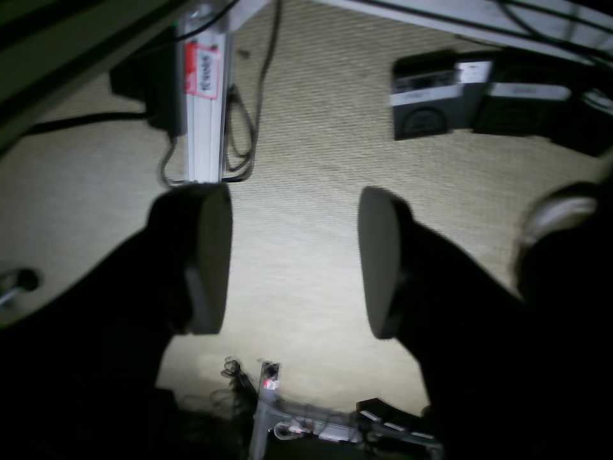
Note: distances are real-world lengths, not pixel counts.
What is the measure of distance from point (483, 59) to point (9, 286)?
138.9 centimetres

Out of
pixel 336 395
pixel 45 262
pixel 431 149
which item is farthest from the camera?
pixel 336 395

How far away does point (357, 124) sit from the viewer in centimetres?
58.5

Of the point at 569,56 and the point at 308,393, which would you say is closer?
the point at 569,56

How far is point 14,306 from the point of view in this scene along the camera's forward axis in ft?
3.718

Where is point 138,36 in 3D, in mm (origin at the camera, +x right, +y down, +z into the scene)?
(-111, -128, 226)

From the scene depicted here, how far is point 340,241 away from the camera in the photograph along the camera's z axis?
78.4cm

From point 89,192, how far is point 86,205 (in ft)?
0.153

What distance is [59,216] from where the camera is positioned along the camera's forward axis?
2.764ft

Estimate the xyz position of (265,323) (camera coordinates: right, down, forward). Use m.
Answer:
(-0.124, 0.280, 1.042)

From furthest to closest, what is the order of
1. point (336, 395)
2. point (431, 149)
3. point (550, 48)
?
point (336, 395) > point (431, 149) > point (550, 48)

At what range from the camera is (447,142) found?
59.5 centimetres

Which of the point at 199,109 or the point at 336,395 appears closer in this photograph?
the point at 199,109

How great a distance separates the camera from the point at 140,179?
2.416 ft

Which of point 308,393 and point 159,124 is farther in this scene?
point 308,393

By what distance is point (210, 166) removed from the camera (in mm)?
598

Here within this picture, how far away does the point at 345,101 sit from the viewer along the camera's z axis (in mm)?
560

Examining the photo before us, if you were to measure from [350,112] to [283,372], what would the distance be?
0.981 m

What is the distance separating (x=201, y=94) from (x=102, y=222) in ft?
1.690

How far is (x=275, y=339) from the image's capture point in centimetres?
110.2

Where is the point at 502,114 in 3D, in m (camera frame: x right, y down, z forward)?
(0.288, -0.171, 0.528)

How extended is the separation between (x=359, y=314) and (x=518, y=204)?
1.557 feet
